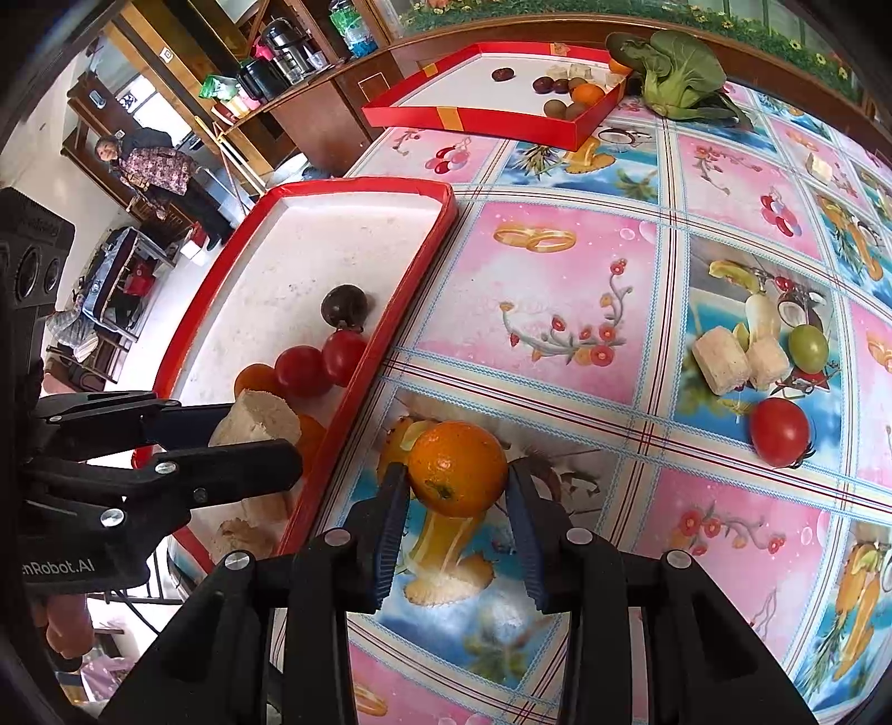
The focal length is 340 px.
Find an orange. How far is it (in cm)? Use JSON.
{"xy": [456, 462], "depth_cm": 10.7}
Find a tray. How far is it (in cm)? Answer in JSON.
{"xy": [453, 94], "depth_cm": 30.6}
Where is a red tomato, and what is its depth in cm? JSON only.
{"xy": [301, 376], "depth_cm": 17.9}
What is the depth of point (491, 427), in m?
0.168
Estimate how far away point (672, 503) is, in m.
0.127
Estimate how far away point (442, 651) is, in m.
0.131
